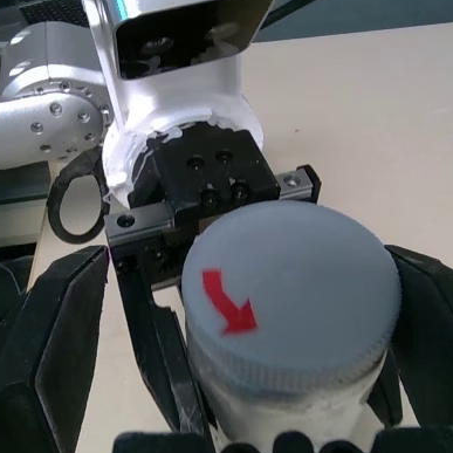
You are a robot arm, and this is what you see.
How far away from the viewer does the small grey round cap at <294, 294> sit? 108 millimetres
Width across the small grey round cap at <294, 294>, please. 50 millimetres
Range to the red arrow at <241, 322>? 104 millimetres
